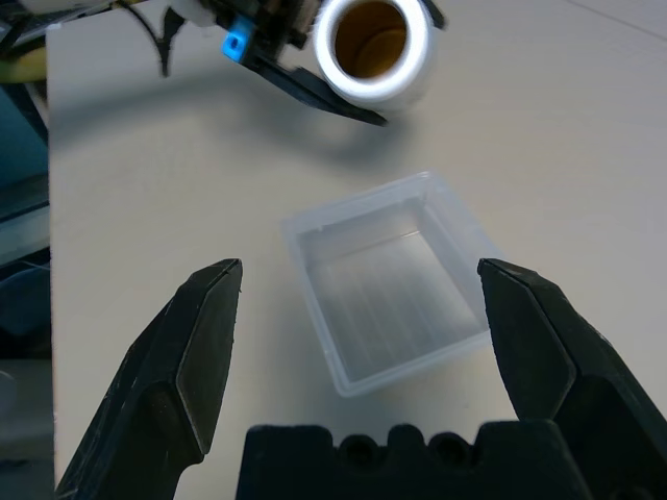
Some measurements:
Would you say the spot at (162, 407) is behind the spot at (211, 123), depth-wise, from the camera's view? (Y/N)
N.
Of the spot at (334, 39) and the spot at (298, 84), which lies nearer to the camera?
The spot at (334, 39).
How far is the spot at (211, 123) to the spot at (662, 82)? No need to be exact. Say it as you would aloud.
Forty-three centimetres.
How far does the spot at (662, 82) lie from the point of view of this shot? No need to be exact. Say it as you would aloud.
Thirty-eight centimetres.
How far is the spot at (557, 366) from me, looking through this camera? No need to be exact. Say it as you would aloud.
Eight centimetres.
